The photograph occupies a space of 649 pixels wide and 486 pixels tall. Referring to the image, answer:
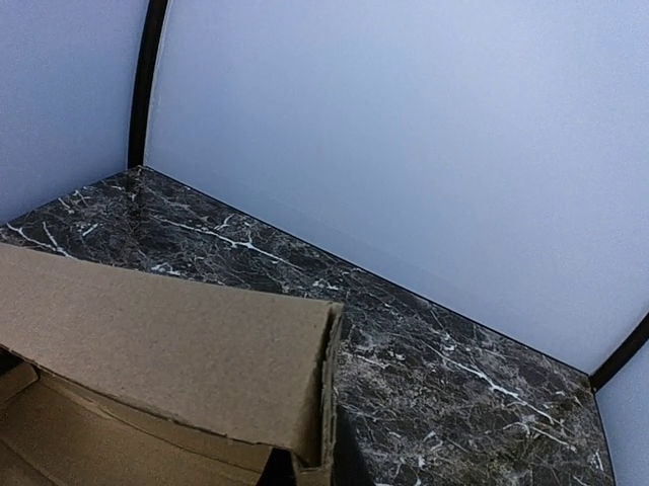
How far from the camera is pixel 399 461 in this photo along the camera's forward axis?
1.086 ft

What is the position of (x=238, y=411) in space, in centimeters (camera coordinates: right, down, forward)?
(-1.7, 3.7, 6.9)

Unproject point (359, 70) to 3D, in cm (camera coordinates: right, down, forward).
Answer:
(7.3, -28.5, 51.8)

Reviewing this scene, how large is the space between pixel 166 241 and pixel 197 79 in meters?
0.339

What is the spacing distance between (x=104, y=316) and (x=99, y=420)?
0.322 feet

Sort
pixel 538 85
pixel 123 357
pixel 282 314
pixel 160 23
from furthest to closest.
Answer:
pixel 160 23
pixel 538 85
pixel 282 314
pixel 123 357

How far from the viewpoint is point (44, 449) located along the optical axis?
0.392 ft

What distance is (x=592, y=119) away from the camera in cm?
41.1

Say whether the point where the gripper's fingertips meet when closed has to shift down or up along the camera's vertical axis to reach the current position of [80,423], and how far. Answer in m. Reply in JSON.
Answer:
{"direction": "down", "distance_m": 0.043}

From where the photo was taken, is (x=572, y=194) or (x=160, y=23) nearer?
(x=572, y=194)

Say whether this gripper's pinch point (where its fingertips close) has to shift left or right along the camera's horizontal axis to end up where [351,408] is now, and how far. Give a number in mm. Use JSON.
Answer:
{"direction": "right", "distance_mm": 43}

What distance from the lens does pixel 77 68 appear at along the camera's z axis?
1.588 feet

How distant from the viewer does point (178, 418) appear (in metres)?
0.065

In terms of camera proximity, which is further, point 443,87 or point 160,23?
point 160,23

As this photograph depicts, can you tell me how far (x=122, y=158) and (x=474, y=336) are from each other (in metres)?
0.842

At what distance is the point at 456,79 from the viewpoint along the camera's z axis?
47.2cm

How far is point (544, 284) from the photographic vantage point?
1.809 ft

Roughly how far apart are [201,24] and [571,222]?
77.9 cm

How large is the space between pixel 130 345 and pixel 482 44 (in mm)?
576

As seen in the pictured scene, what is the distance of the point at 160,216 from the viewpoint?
0.582 meters

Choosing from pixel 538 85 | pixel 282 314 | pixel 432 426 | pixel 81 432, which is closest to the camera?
pixel 282 314

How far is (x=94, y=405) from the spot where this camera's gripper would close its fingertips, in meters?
0.135

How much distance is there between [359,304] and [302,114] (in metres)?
0.339

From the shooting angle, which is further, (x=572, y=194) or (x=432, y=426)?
(x=572, y=194)

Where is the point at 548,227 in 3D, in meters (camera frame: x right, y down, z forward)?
(0.404, -0.029, 0.510)

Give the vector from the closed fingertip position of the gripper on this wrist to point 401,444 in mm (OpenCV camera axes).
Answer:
(100, 182, 257)

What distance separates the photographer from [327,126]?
0.578 m
